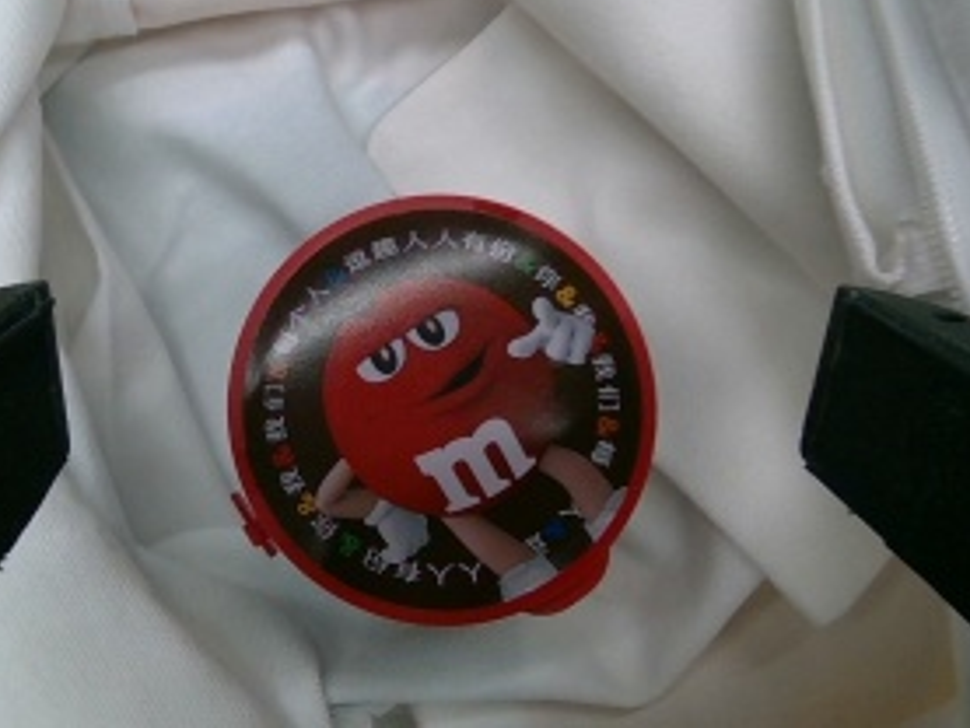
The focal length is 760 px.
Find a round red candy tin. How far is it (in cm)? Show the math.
Position in the image: (439, 404)
Opposite edges: (441, 197), (441, 621)
Apparent span = 621 - 197 = 424 px
True span ~ 6.3 cm
Depth = focal length * true span / apparent span = 760 * 6.3 / 424 = 11.3 cm
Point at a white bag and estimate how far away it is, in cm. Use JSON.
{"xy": [68, 89], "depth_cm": 20.5}
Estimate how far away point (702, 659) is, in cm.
16.8
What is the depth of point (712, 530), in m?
0.157
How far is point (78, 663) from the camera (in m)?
0.128
